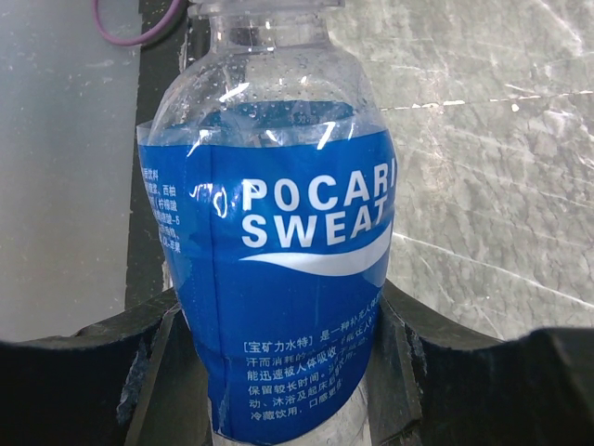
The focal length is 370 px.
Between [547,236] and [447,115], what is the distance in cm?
13.2

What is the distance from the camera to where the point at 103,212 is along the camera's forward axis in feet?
1.264

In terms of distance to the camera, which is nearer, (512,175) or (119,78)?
(512,175)

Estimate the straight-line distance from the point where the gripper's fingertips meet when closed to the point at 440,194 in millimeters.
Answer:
216

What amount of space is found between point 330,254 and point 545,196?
308 mm

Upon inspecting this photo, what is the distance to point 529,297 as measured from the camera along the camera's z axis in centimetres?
29.4

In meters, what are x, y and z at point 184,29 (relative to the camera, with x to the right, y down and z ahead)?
(-0.131, -0.210, 0.397)

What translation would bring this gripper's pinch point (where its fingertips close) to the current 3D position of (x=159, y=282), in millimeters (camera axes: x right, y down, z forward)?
(-137, 42, 210)

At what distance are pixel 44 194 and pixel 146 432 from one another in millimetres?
425

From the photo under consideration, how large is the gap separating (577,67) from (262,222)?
0.372m

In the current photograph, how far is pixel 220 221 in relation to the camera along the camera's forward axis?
0.215 feet

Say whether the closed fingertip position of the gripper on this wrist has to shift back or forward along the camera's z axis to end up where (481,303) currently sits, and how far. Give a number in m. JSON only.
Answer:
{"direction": "forward", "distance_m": 0.152}

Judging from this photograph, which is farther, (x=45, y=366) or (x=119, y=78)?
(x=119, y=78)

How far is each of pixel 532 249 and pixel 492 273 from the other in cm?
3.8

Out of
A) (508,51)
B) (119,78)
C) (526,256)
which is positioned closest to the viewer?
(526,256)

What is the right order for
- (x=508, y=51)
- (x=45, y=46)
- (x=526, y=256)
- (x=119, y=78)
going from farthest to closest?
(x=45, y=46) > (x=119, y=78) > (x=508, y=51) > (x=526, y=256)

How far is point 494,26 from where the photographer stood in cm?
33.1

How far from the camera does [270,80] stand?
0.069 meters

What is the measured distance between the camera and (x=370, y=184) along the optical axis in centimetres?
6.9

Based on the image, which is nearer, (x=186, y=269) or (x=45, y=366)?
(x=45, y=366)

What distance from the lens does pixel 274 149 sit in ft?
0.209

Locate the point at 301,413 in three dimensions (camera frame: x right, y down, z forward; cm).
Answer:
(-0.1, 4.3, 8.1)

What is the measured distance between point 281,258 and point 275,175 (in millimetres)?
15

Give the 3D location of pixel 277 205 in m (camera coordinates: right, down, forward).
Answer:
(-0.005, -0.003, 0.064)

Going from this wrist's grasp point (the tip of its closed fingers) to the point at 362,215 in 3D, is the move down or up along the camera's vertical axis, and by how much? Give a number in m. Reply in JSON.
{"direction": "up", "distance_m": 0.020}

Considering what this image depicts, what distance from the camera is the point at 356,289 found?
76mm

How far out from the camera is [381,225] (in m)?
0.077
